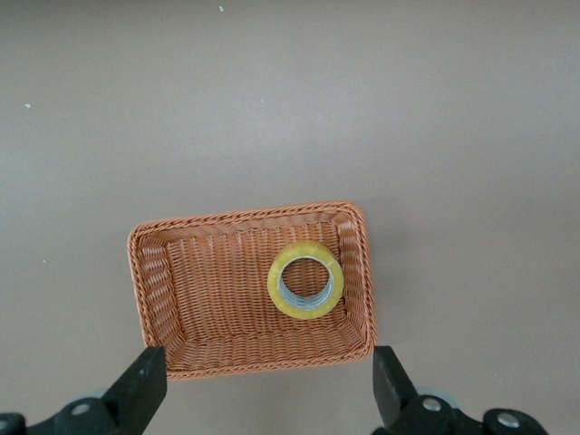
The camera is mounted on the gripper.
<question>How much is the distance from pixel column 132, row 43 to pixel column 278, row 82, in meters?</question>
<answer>Roughly 0.227 m.</answer>
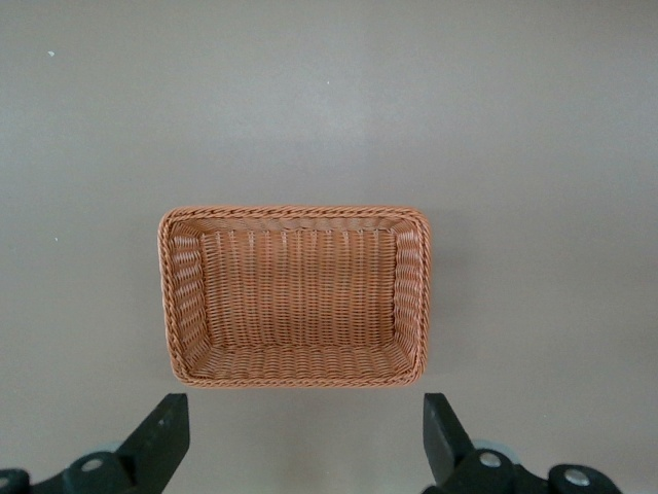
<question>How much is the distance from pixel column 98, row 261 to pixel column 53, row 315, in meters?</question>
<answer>Roughly 0.107 m.</answer>
